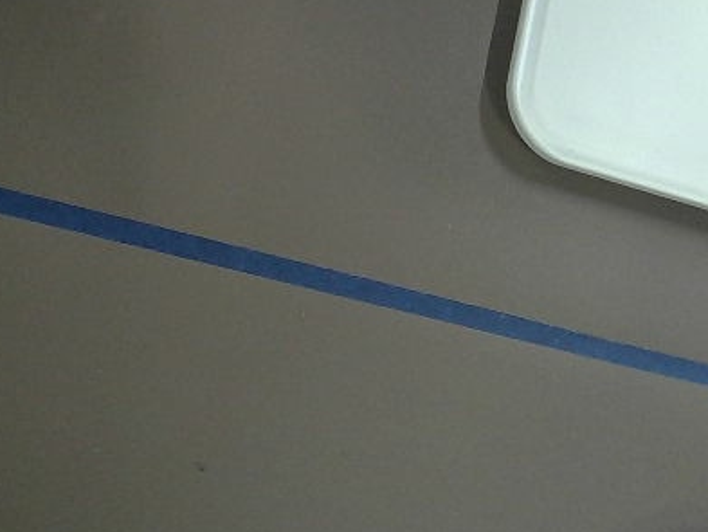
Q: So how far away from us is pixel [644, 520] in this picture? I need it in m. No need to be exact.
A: 0.38
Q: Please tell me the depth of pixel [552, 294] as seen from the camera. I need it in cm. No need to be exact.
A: 37
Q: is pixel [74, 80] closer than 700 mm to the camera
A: Yes.
